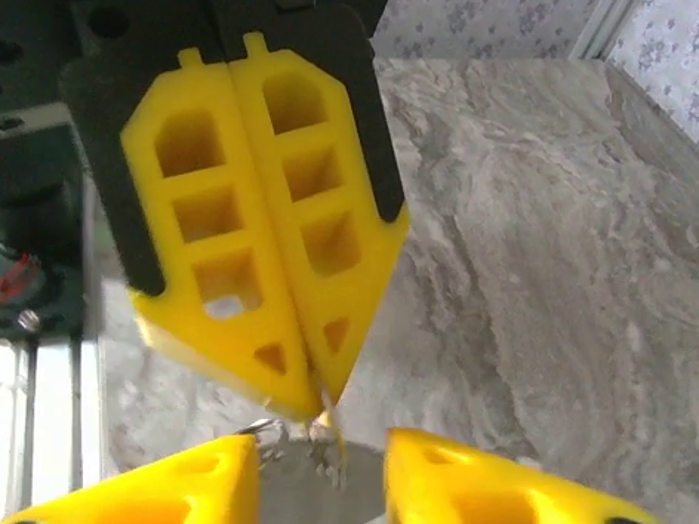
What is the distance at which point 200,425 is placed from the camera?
39.9 cm

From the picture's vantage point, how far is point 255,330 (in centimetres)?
9.5

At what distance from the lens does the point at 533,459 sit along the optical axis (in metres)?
0.436

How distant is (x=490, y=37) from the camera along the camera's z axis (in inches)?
33.24

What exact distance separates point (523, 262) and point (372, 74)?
0.490 meters

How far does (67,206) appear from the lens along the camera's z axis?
0.424 meters

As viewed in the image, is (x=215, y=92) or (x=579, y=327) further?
(x=579, y=327)

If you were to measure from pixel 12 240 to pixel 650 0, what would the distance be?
33.73 inches

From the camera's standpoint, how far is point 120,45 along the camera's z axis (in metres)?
0.088

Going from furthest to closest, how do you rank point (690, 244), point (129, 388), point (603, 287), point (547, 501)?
point (690, 244) > point (603, 287) > point (129, 388) > point (547, 501)

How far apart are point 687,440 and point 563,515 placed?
488 mm

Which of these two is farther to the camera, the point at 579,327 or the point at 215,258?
the point at 579,327

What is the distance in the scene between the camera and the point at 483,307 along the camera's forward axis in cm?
51.8

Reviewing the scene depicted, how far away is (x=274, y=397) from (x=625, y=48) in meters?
0.937

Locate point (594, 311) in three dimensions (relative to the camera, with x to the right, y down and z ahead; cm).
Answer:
(22.3, 4.5, 54.1)

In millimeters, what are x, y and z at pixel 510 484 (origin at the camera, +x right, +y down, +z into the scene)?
(20, 28, 74)

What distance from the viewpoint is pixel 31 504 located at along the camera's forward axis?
347 millimetres
